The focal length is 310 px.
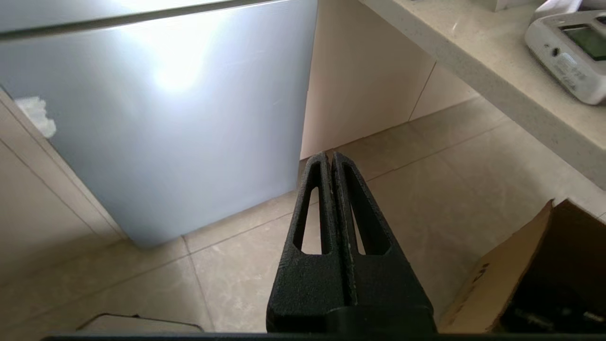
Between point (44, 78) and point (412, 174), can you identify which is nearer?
point (44, 78)

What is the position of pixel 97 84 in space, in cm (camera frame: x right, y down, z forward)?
(-40.0, -17.3, 58.8)

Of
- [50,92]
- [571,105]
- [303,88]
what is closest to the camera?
[571,105]

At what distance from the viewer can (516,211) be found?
134.5cm

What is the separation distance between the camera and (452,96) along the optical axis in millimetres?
1558

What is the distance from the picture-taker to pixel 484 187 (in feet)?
4.617

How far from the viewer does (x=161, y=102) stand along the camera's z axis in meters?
0.680

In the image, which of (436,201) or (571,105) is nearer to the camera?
(571,105)

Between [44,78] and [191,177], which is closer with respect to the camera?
[44,78]

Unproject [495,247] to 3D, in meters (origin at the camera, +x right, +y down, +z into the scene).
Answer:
(0.720, 0.277, 1.140)

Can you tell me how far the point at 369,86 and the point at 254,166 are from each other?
20.51 inches

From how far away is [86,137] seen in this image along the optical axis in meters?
0.658

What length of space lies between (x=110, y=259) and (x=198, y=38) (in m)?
0.881

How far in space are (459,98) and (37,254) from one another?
1.896 meters

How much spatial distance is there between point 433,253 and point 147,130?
3.549 feet

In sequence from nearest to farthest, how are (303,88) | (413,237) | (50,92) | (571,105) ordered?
(571,105)
(50,92)
(303,88)
(413,237)

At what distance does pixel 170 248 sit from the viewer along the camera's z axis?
44.20 inches

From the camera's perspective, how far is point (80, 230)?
0.977 metres

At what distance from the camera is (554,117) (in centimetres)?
39.1

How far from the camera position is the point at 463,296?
3.339 ft

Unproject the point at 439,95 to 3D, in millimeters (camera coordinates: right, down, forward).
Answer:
(639, -367, 1437)

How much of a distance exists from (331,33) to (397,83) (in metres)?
0.449

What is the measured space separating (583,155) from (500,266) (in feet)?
2.306
